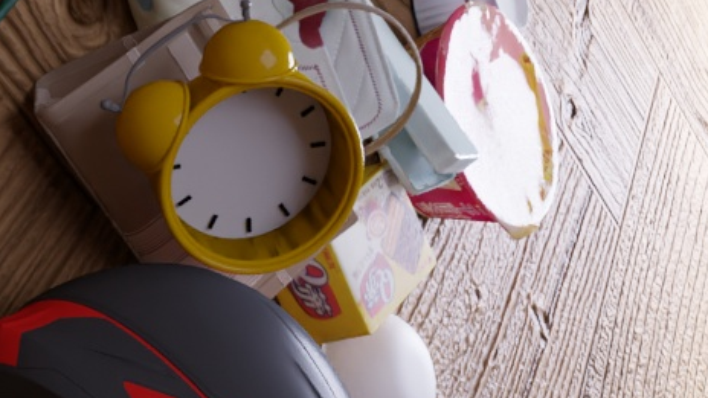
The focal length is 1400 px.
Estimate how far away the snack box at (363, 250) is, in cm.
94.1
